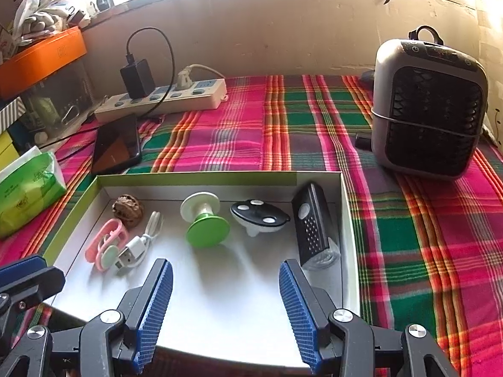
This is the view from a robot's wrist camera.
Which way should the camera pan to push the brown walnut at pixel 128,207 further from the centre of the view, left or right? right
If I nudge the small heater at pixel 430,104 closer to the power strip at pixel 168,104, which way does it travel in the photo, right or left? left
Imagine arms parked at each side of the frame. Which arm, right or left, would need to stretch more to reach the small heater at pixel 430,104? left
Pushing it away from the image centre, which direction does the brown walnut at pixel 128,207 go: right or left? left
